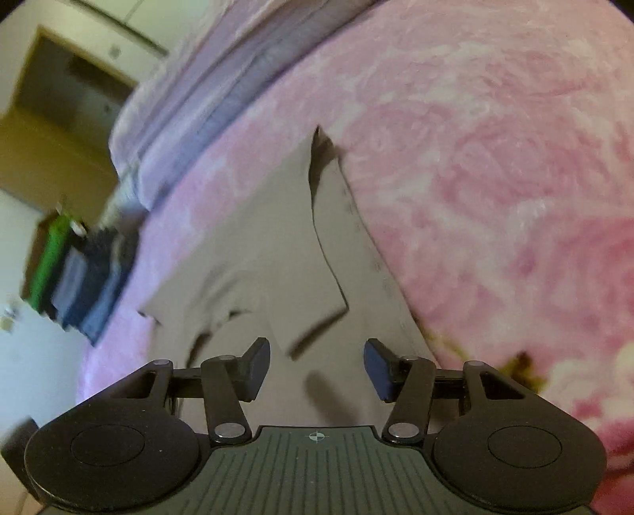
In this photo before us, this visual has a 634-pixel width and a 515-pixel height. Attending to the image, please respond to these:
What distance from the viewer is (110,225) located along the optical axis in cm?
77.2

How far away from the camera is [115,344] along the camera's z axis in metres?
0.545

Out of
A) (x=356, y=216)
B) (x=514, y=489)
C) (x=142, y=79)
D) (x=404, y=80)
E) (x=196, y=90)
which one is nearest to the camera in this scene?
(x=514, y=489)

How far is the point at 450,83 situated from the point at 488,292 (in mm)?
185

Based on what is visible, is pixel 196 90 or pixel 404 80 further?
pixel 196 90

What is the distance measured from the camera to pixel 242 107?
553 millimetres

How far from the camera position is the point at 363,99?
264 mm

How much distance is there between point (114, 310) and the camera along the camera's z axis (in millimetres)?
687

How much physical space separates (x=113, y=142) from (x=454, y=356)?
850 mm

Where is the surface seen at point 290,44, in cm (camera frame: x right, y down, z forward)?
(-5.1, -45.9, 44.9)

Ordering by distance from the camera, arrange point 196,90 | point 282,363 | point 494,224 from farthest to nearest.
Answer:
point 196,90, point 282,363, point 494,224

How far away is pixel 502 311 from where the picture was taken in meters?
0.108

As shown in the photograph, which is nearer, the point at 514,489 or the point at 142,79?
the point at 514,489

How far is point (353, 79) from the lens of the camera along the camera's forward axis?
0.300 m

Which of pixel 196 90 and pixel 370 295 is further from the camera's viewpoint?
pixel 196 90

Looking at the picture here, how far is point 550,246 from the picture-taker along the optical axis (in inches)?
3.96

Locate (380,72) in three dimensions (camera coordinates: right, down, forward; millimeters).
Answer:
(72, -227, 267)

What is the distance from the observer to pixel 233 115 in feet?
1.849

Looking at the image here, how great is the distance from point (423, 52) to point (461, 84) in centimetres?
9.9

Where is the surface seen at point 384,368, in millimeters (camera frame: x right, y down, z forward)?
(23, 31, 94)

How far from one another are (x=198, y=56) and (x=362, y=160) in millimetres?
516

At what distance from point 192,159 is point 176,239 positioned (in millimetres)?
282

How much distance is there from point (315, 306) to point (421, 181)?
3.99 inches
